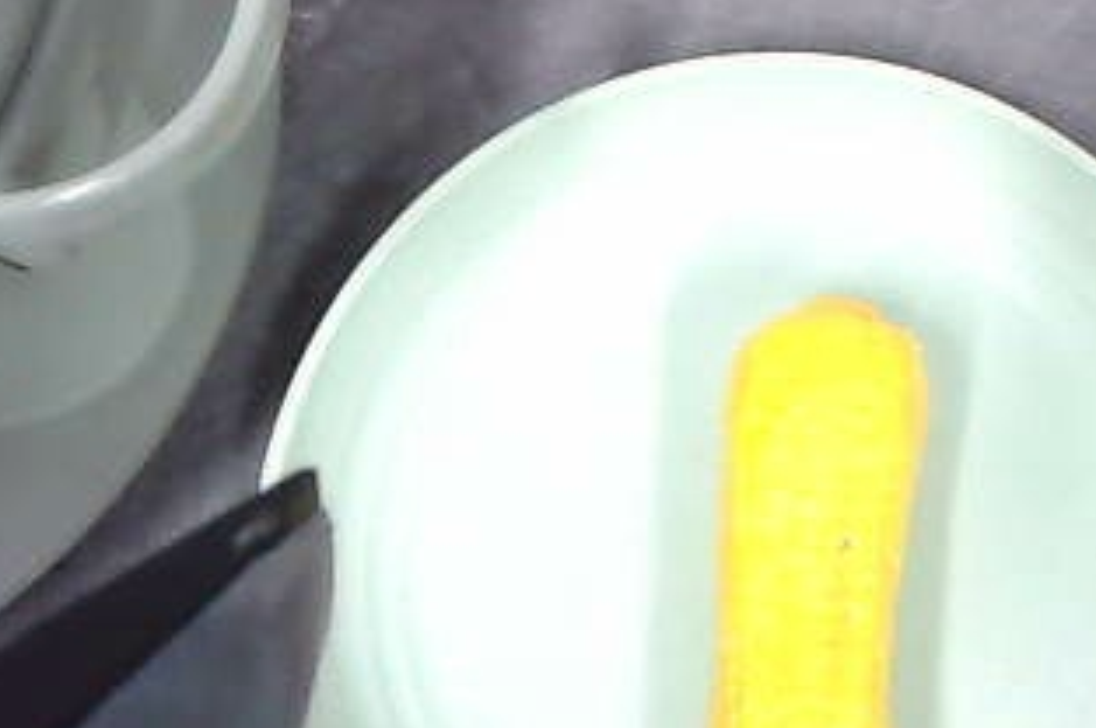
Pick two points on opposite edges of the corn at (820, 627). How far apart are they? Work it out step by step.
Physical size ≈ 3.2 cm
Edge pixels: (717, 620), (895, 633)
Size in the image = √((895 − 717)² + (633 − 620)²) = 178 px
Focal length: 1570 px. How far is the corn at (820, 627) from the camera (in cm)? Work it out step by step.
Depth = focal length × physical size ÷ size in the image = 1570 × 3.2 ÷ 178 = 28.2 cm
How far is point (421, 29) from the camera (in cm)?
37.0
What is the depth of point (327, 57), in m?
0.369
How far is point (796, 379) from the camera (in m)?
0.297
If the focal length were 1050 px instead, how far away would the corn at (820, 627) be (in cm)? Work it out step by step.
Depth = focal length × physical size ÷ size in the image = 1050 × 3.2 ÷ 178 = 18.9 cm
